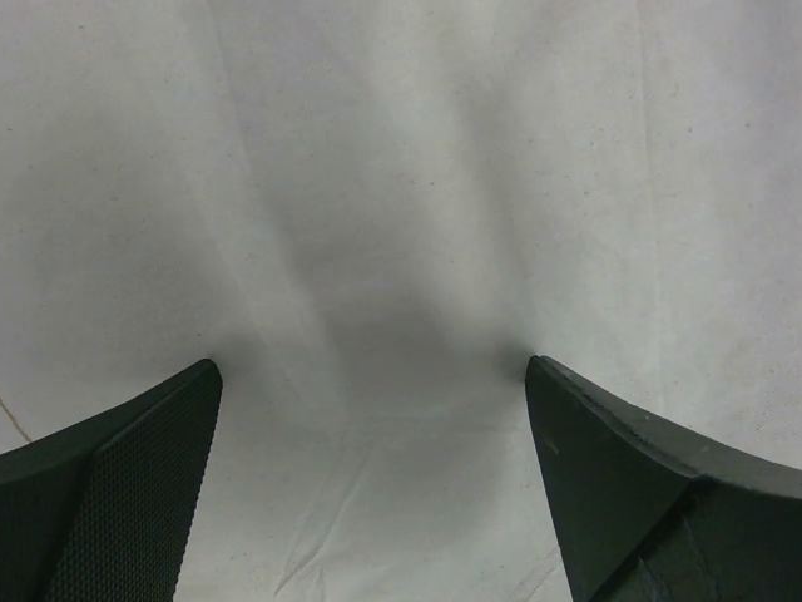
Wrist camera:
Question: From the tips of the fingers, how far forward along the approach axis is the cloth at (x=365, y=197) in centimetres? Roughly is fine.
Answer: 3 centimeters

